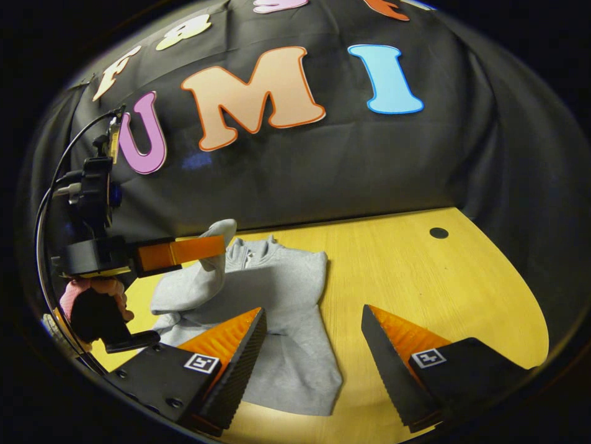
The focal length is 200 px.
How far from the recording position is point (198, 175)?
562mm

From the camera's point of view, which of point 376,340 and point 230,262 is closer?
point 376,340

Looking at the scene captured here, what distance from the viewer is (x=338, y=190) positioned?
54.6 cm

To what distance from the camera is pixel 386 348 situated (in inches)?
3.31

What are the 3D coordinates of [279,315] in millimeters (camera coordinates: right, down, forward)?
(-30, 177, 302)

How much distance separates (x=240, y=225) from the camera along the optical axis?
0.65 metres

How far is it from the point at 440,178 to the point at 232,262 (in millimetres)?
679

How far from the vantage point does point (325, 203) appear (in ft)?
1.87

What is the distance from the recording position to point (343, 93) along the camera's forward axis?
423 mm

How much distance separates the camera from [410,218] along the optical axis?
20.17 inches

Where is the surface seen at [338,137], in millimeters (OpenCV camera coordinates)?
(112, -258, 482)

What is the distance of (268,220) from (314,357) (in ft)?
1.55

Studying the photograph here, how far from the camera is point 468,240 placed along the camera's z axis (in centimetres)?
36.1

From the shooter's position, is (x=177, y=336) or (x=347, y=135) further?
(x=347, y=135)

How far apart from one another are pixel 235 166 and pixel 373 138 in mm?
399

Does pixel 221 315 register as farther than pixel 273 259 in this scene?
No

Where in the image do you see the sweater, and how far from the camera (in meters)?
(279, 309), 0.314 meters

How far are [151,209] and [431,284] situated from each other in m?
0.88
